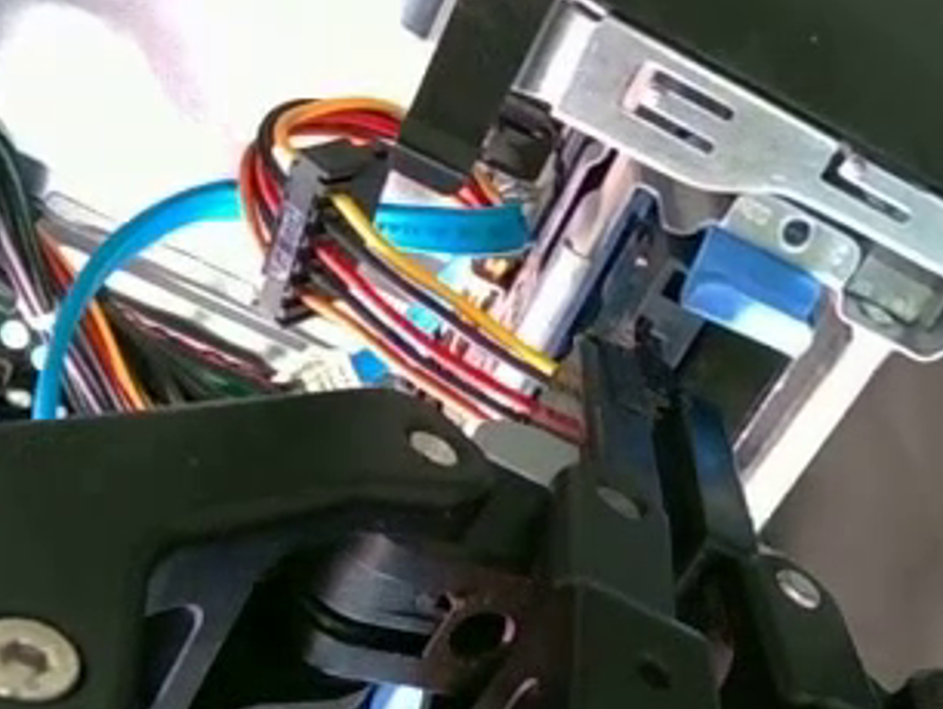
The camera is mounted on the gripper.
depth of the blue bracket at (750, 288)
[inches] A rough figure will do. Somewhere near 6in.
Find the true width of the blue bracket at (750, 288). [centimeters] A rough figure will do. It measures about 1cm.
